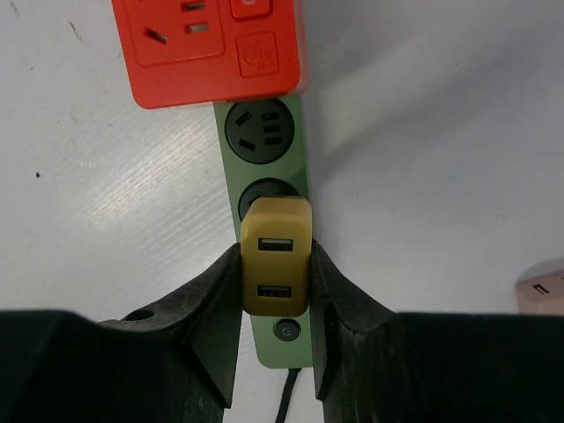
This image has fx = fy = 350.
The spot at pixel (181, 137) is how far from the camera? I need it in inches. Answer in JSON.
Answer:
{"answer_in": 8.5}
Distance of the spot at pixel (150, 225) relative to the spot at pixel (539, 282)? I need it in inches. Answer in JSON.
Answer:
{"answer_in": 10.3}
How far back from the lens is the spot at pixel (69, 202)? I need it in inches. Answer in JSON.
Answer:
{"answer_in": 9.2}
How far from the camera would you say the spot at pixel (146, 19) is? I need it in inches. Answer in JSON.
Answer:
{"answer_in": 4.4}
